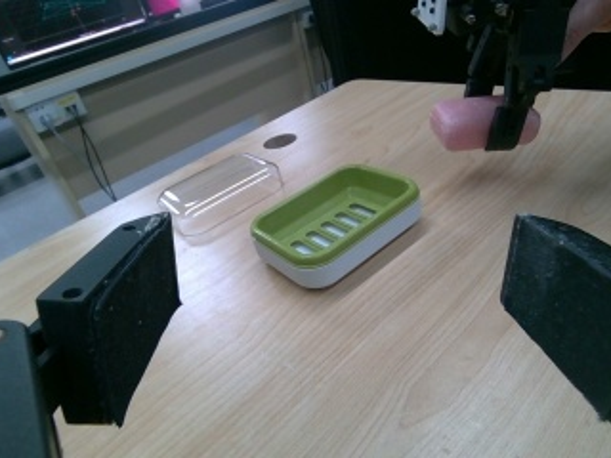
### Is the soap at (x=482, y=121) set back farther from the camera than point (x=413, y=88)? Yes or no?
no

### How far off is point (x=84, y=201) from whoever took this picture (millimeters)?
about 1518mm

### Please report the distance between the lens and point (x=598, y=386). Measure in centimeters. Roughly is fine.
about 7cm

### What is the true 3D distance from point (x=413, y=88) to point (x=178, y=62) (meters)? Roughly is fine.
about 1.19m

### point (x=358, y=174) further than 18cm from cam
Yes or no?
yes

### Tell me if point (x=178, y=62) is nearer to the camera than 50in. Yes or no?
no

